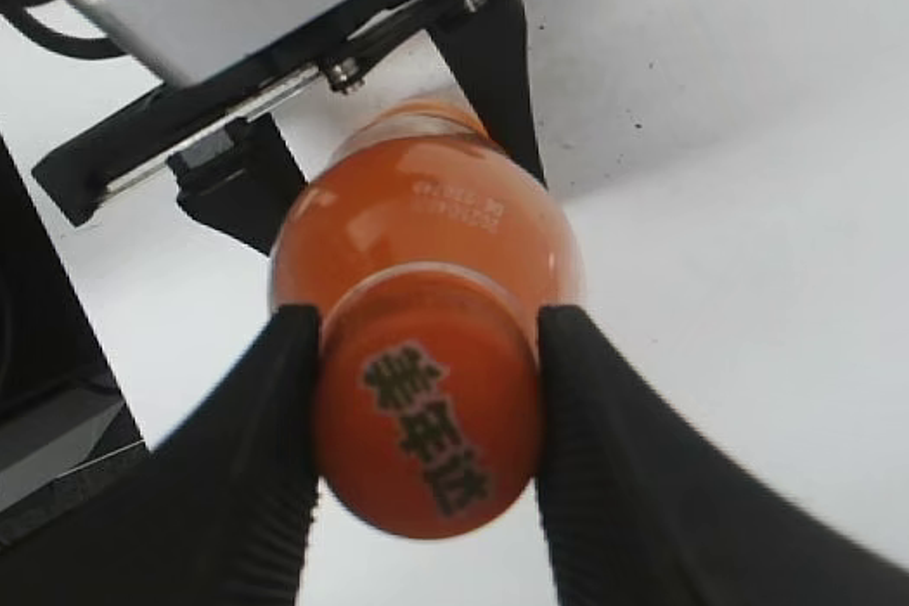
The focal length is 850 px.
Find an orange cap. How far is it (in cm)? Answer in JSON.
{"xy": [426, 409], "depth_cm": 10.4}
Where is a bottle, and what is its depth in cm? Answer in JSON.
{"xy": [426, 248], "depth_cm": 14.4}
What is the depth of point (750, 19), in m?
0.324
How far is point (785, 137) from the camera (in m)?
0.328
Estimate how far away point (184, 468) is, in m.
0.079
